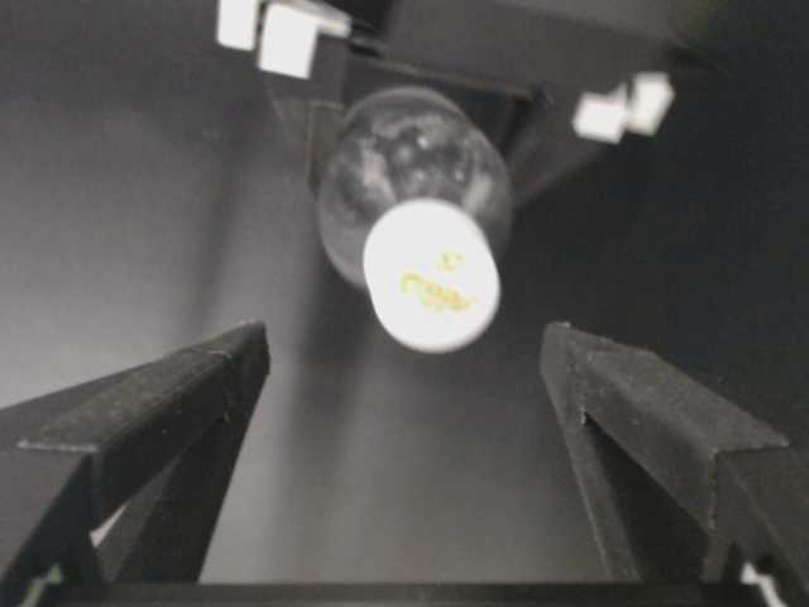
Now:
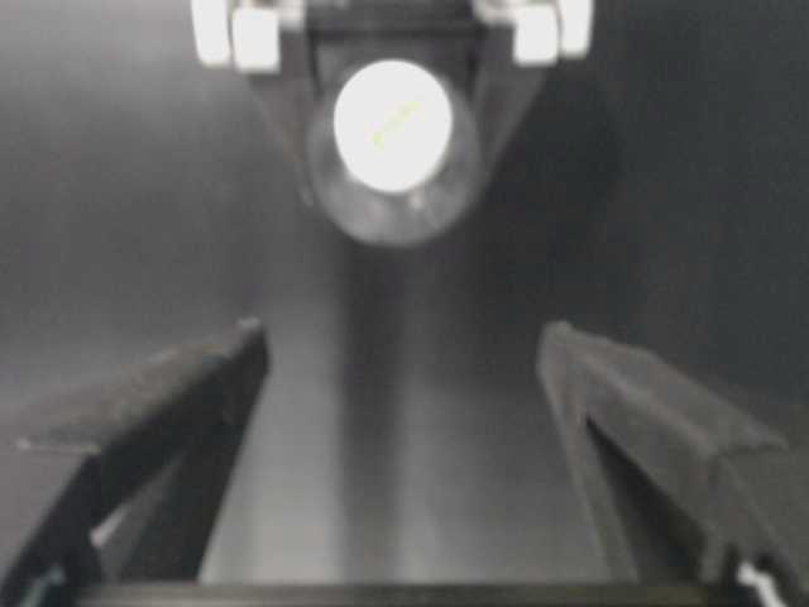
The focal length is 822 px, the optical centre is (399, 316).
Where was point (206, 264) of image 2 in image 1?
[182, 203]
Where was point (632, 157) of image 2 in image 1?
[657, 191]
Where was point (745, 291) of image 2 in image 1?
[726, 347]
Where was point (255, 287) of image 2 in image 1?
[231, 238]
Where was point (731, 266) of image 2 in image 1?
[720, 320]
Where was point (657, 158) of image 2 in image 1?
[682, 198]
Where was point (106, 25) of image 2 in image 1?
out of view
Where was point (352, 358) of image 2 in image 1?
[319, 330]
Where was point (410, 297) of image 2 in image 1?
hidden
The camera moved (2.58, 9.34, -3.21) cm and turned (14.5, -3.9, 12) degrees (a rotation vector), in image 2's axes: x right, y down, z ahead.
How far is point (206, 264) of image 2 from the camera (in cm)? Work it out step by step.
In image 1: (182, 203)
Lens distortion: small
Without the rotation = (182, 203) rotated by (-14.5, 3.9, -12) degrees = (243, 452)
Disparity in y = 452 - 264 = 188 px
Pixels from centre = 452 - 316 = 136 px
Depth = (focal length * move down - pixels from centre * move ahead) / disparity = (822 * 9.34 - 136 * (-3.21)) / 188 = (7677.48 - (-436.56)) / 188 = 8114.04 / 188 = 43.2 cm
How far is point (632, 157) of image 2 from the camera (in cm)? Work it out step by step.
In image 1: (657, 191)
Lens distortion: small
Without the rotation = (657, 191) rotated by (-14.5, 3.9, -12) degrees = (705, 341)
Disparity in y = 341 - 157 = 184 px
Pixels from centre = 341 - 316 = 25 px
Depth = (focal length * move down - pixels from centre * move ahead) / disparity = (822 * 9.34 - 25 * (-3.21)) / 184 = (7677.48 - (-80.25)) / 184 = 7757.73 / 184 = 42.2 cm
